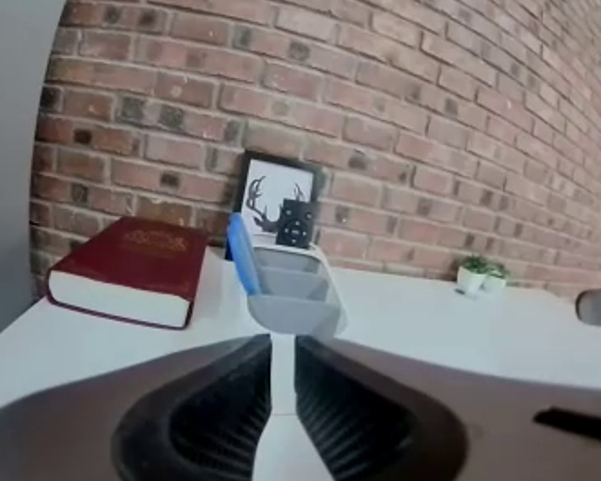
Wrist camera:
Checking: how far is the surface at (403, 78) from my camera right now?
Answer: Around 498 millimetres.
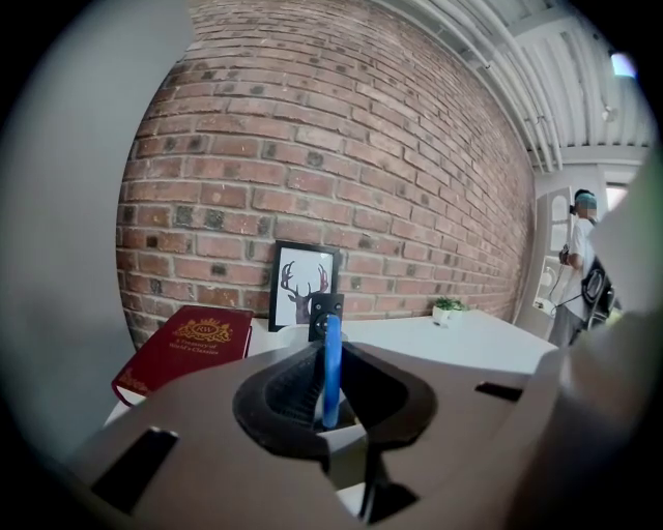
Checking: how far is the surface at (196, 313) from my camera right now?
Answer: Around 241 millimetres.
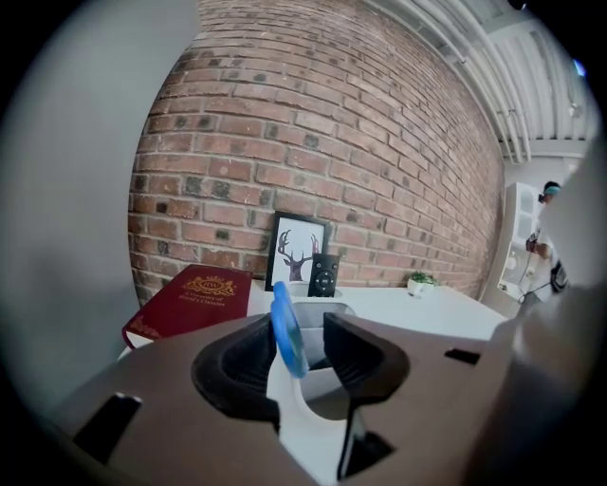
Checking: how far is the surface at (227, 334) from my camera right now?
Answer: Around 63 millimetres.
